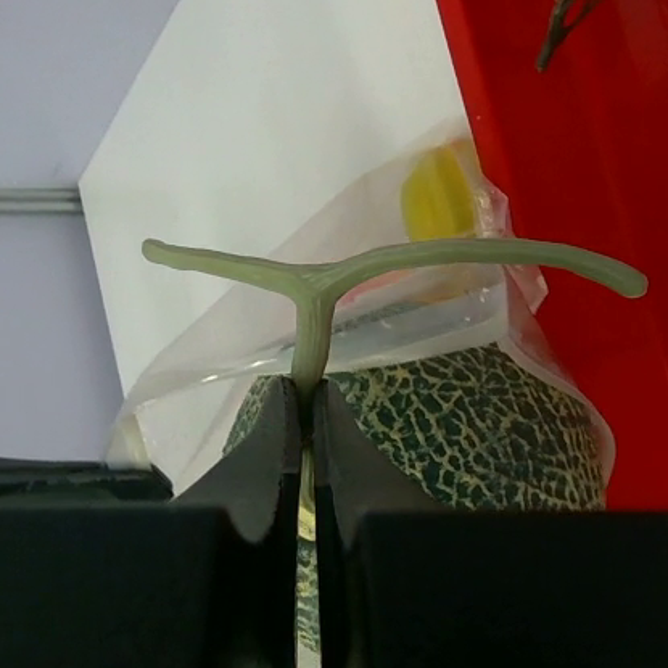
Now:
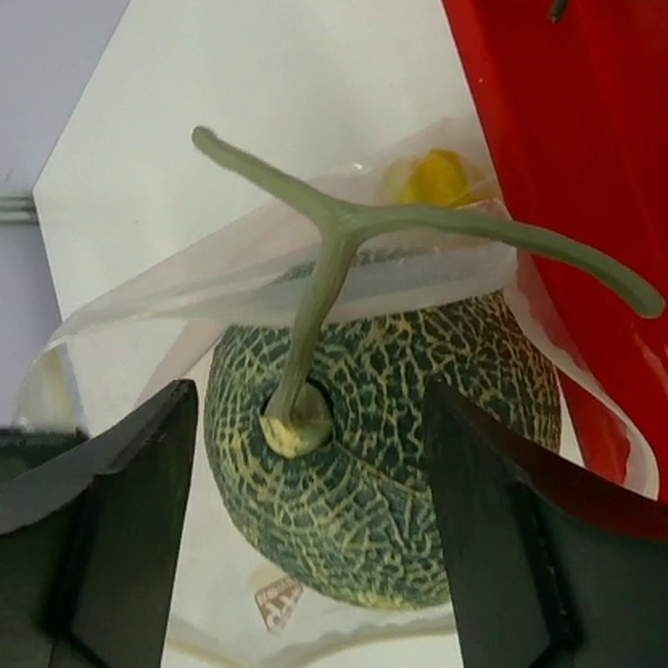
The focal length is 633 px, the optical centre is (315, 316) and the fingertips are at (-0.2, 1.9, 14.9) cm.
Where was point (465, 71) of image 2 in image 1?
[465, 106]
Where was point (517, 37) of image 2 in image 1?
[512, 78]
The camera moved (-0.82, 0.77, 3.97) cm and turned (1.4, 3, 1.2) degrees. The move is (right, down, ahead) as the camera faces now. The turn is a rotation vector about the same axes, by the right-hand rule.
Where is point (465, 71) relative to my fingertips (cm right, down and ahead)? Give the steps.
Same point in image 1: (465, 106)
Lens distortion: small
With the camera's turn undone = (465, 106) rotated by (-1.4, -3, -1.2) degrees = (425, 122)
Parallax in y = 122 − 71 = 51 px
Pixels from centre = 122 − 316 = -194 px
Depth = (focal length × move down − pixels from centre × move ahead) / parallax = (633 × 0.77 − (-194) × 3.97) / 51 = (487.41 − (-770.18)) / 51 = 1257.59 / 51 = 24.7 cm
Right of the camera = (x − centre x) × depth / focal length = (465 − 315) × 24.7 / 633 = 5.9 cm
Down from the camera = (y − centre y) × depth / focal length = (71 − 316) × 24.7 / 633 = -9.6 cm
Offset = (right, down, depth) − fingertips = (5.9, -9.6, 24.7) − (-0.2, 1.9, 14.9) = (6.1, -11.5, 9.8) cm
Between the fingers? no
